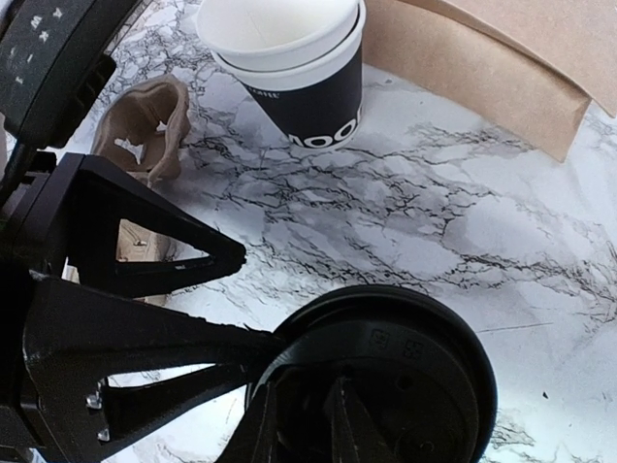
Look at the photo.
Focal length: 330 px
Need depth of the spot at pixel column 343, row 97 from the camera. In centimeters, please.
Approx. 18.5 cm
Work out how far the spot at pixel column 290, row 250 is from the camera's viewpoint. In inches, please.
Approx. 9.3 in
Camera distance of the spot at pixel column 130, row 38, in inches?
Approx. 14.2 in
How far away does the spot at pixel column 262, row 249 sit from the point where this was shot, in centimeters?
Approx. 24.1 cm
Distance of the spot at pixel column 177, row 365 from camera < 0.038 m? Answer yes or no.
No
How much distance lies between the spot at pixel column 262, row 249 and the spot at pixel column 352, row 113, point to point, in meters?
Approx. 0.115 m
